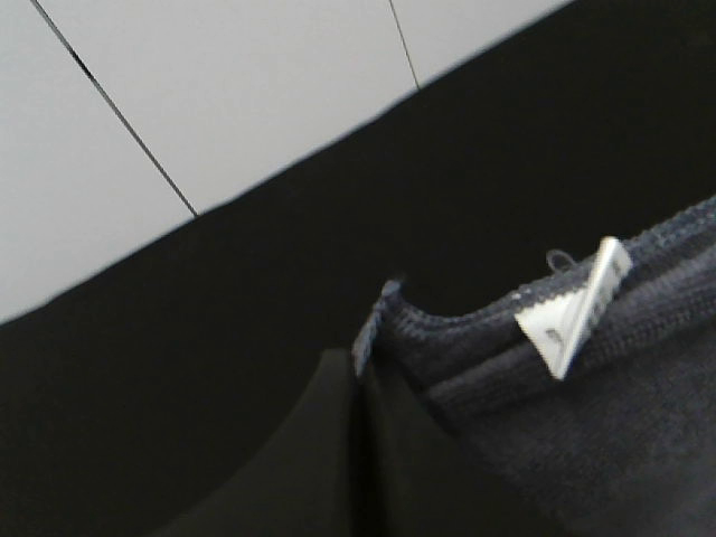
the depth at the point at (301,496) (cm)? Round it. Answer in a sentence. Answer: The distance between the lens and the point at (301,496) is 7 cm.
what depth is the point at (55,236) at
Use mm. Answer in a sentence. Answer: The point at (55,236) lies at roughly 591 mm from the camera.
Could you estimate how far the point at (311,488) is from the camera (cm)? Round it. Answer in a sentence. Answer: In camera coordinates, the point at (311,488) has a depth of 7 cm.
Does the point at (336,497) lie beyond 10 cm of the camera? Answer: No.
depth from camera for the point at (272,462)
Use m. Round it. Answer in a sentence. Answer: The depth of the point at (272,462) is 0.07 m.
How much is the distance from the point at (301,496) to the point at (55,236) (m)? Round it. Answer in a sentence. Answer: The distance separating the point at (301,496) and the point at (55,236) is roughly 0.61 m.
